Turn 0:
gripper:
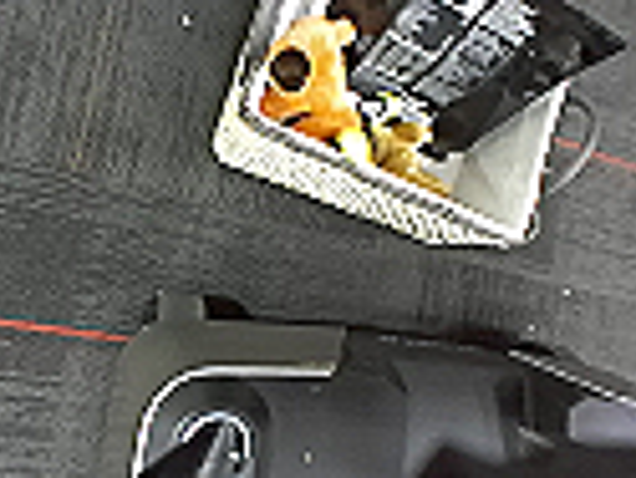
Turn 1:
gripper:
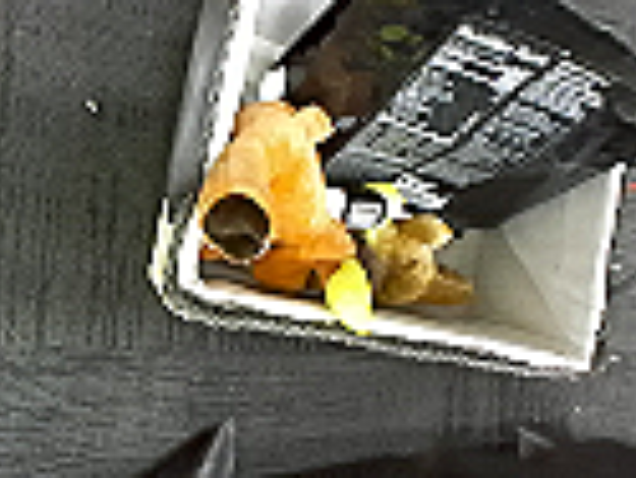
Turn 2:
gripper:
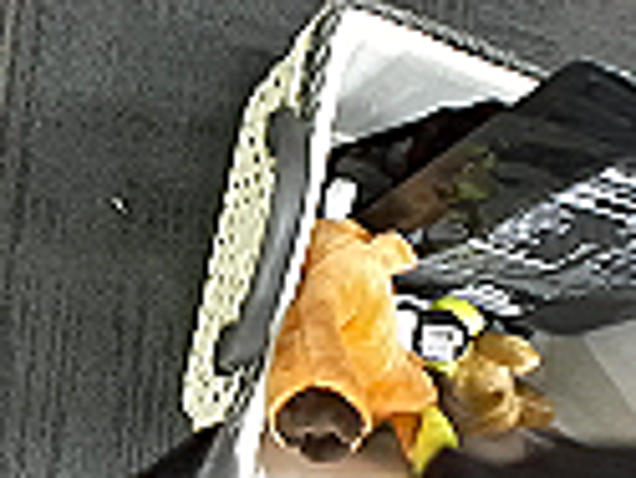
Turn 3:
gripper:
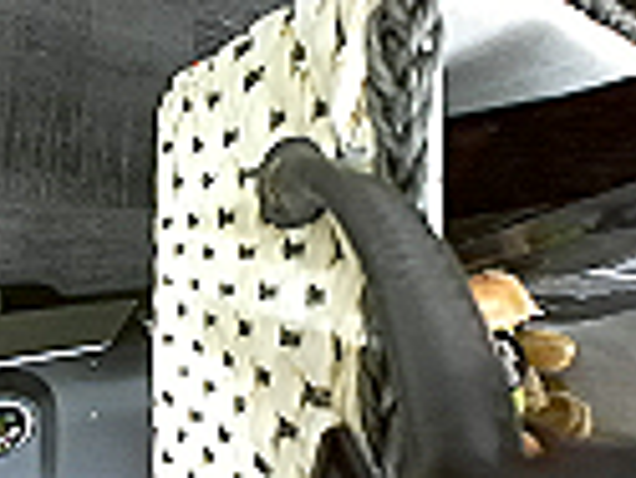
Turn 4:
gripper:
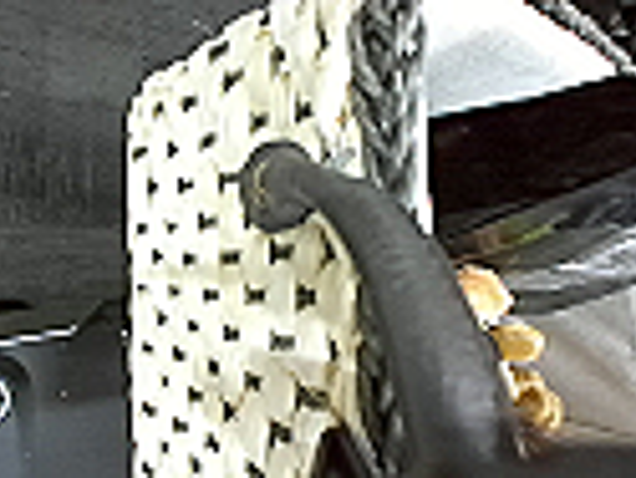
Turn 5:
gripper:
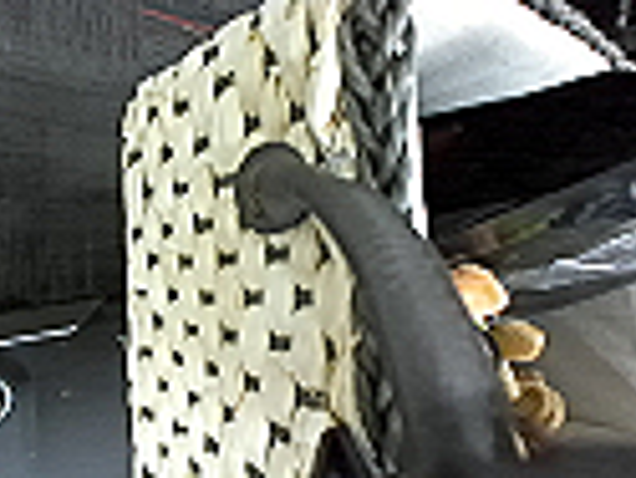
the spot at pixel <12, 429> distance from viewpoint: 44.2 cm
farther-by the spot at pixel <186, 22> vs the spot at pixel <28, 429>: 45.2 cm
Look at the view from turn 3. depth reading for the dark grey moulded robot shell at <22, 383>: 40.1 cm
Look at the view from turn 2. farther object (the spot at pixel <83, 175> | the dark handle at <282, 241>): The spot at pixel <83, 175>
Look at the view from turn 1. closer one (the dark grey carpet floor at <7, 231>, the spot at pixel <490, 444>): The dark grey carpet floor at <7, 231>
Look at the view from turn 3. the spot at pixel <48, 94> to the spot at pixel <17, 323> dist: 34.2 cm
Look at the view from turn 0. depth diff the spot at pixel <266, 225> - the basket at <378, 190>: 10.6 cm
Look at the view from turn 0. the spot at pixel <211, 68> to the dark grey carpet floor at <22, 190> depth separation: 8.3 cm
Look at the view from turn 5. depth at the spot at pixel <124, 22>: 82.4 cm
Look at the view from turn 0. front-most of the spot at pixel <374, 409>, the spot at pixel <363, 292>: The spot at pixel <374, 409>
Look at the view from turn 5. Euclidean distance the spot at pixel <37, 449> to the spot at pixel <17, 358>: 9.9 cm
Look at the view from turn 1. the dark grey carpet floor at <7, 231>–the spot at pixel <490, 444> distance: 61.7 cm
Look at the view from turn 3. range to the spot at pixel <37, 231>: 62.9 cm
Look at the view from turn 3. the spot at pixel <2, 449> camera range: 38.3 cm
